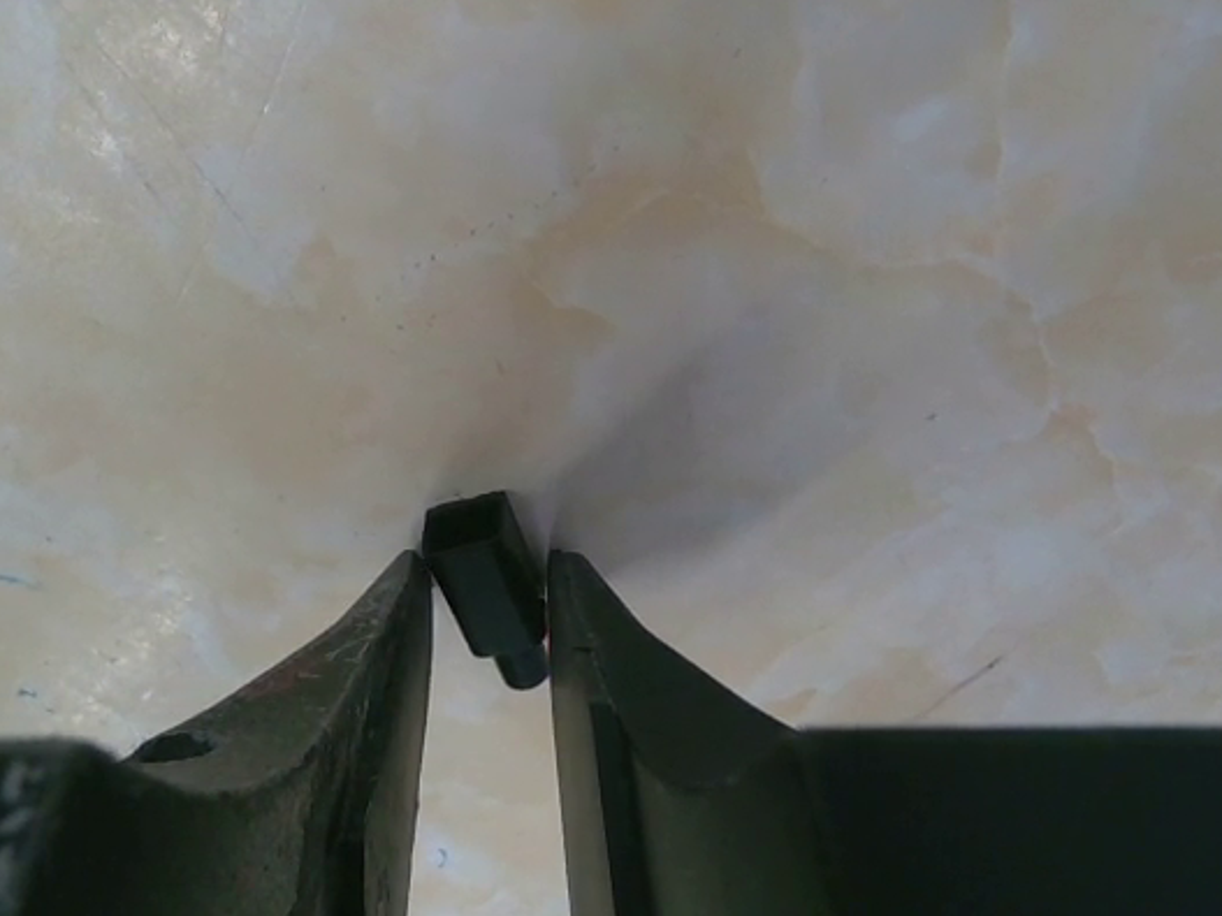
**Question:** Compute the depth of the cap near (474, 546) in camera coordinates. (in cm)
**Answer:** 13.6 cm.

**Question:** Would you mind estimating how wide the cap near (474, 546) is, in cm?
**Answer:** 1.5 cm.

